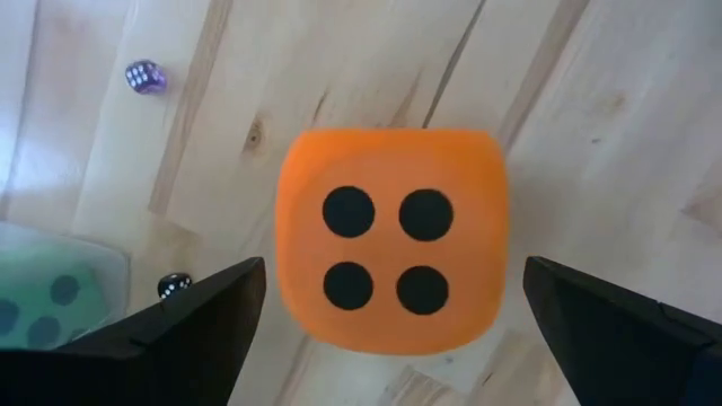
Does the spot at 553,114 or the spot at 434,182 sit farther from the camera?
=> the spot at 553,114
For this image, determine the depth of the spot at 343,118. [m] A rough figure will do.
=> 0.19 metres
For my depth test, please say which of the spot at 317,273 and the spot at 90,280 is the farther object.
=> the spot at 90,280
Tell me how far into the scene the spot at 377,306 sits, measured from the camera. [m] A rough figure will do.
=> 0.12 metres
